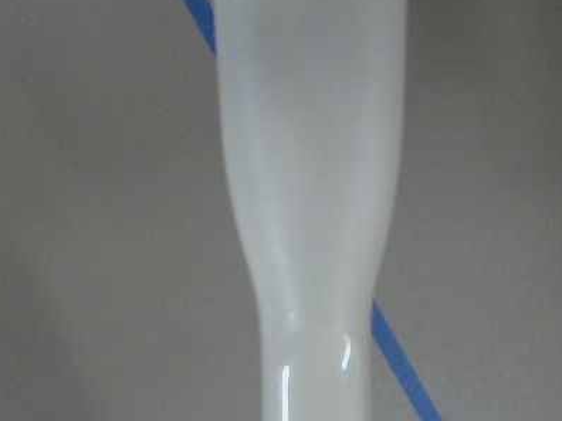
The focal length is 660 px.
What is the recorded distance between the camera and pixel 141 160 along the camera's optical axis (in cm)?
33.5

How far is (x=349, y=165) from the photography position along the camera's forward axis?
124mm

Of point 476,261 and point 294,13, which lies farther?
point 476,261

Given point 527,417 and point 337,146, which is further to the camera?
point 527,417

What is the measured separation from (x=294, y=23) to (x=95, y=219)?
0.251 m

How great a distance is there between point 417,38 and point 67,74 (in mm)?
172

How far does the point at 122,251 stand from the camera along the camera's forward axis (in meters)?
0.351

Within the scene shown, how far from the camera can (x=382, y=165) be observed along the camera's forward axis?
129mm

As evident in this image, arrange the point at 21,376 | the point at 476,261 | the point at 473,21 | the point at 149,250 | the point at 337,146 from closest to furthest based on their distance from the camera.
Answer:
1. the point at 337,146
2. the point at 473,21
3. the point at 476,261
4. the point at 149,250
5. the point at 21,376

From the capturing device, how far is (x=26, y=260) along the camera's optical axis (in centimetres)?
36.5

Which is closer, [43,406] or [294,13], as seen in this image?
[294,13]

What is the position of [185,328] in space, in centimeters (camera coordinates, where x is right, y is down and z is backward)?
(-5.2, 6.4, -35.5)

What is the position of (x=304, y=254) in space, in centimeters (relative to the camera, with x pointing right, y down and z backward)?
(0.4, 0.8, -12.4)

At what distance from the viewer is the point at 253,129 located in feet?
0.413

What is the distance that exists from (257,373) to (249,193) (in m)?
0.243

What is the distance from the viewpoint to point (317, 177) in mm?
123

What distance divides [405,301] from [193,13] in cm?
17.1

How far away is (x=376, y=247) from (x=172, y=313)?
0.794 feet

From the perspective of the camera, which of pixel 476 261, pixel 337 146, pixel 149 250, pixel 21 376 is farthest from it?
pixel 21 376

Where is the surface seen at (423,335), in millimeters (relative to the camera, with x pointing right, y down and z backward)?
(71, 62, -326)

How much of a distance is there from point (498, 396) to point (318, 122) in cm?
25.2

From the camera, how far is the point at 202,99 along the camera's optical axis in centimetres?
32.0

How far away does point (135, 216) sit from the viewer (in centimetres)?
34.4
